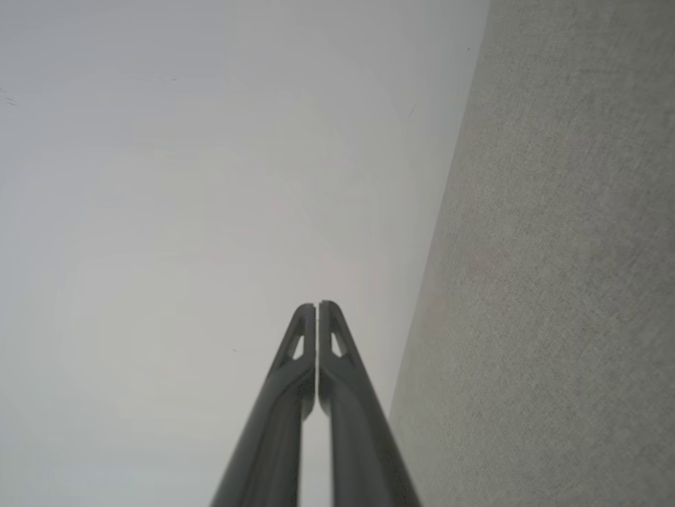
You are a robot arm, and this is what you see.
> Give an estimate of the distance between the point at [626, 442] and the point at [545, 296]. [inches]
around 3.3 in
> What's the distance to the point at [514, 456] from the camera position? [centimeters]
around 24.2 cm
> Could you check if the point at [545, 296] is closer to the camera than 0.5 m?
yes
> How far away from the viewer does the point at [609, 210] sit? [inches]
around 7.0 in
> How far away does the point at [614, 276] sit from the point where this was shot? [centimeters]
around 17.3 cm
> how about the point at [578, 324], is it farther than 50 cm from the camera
no
